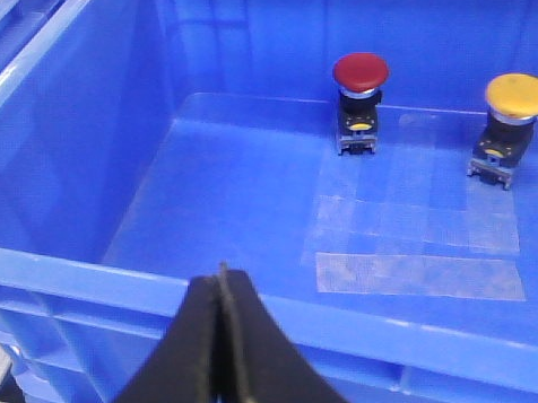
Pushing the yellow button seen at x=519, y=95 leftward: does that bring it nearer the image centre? yes
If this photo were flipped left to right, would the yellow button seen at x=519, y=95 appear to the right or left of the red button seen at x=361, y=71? left
